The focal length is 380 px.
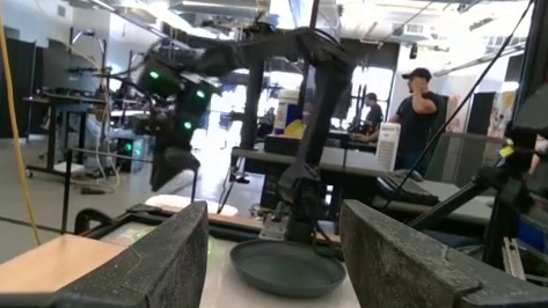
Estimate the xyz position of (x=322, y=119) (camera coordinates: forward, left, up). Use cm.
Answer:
(75.3, -9.4, 6.7)

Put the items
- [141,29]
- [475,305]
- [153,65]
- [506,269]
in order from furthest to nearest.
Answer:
[141,29] > [506,269] > [153,65] > [475,305]

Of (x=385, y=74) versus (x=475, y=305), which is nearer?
(x=475, y=305)

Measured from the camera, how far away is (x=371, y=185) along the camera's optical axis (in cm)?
109.2

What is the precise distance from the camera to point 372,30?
5.11 meters

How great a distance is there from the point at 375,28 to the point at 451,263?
546.7 centimetres

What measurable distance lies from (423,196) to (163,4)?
14.849 feet

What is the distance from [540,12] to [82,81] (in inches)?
153.32

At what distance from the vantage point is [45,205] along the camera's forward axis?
3.07 metres

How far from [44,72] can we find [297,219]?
372.0cm

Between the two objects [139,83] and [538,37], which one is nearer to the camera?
[139,83]

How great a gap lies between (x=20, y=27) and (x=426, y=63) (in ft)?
17.93

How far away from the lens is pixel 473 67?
511.0cm

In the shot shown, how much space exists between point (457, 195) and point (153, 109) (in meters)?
0.59

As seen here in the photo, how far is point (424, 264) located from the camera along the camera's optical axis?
70 mm

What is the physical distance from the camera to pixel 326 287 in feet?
1.92

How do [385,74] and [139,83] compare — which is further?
[385,74]

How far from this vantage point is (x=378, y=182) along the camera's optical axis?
1104mm

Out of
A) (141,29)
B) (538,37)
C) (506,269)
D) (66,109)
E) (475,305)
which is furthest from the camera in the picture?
(141,29)

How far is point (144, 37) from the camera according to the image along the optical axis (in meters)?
4.96

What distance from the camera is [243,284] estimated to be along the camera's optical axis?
1.948 feet

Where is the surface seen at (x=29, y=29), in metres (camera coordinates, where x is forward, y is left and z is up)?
(4.746, 3.284, 1.677)

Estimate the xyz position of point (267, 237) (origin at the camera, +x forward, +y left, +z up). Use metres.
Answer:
(0.778, 0.016, -0.174)
